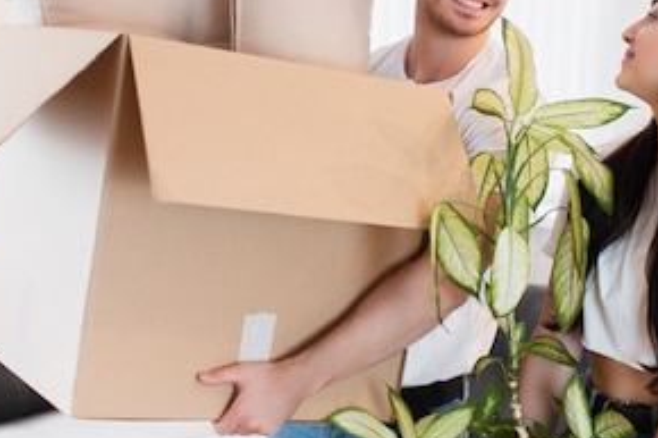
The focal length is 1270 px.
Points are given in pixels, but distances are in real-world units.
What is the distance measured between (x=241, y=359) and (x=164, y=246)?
6.9 inches

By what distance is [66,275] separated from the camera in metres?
1.32

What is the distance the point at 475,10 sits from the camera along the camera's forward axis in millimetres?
1689

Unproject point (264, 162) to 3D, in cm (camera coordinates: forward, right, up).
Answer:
(125, -6, 6)

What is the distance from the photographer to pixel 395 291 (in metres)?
1.42

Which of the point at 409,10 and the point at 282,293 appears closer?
the point at 282,293

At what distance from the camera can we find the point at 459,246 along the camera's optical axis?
130cm

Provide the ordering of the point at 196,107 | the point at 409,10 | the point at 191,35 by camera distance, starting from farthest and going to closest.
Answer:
1. the point at 409,10
2. the point at 191,35
3. the point at 196,107

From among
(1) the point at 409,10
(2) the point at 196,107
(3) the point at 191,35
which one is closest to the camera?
(2) the point at 196,107

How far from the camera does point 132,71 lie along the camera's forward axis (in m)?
1.20

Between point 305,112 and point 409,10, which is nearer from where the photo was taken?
point 305,112

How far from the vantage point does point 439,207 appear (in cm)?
130

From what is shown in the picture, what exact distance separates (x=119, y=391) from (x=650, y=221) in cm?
60

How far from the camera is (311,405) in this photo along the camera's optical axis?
4.78ft

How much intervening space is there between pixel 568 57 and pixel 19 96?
2.41 m

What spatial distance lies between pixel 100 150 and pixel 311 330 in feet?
1.09

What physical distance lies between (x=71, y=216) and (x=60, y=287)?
8cm

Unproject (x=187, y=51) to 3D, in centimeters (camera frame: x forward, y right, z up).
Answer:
(124, -14, 16)

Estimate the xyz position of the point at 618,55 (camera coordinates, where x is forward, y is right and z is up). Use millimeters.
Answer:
(3363, 776, 439)

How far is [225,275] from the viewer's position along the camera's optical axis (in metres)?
1.36

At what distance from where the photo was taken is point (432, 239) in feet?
4.21

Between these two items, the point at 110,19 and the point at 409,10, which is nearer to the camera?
the point at 110,19

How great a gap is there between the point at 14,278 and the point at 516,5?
2301 mm
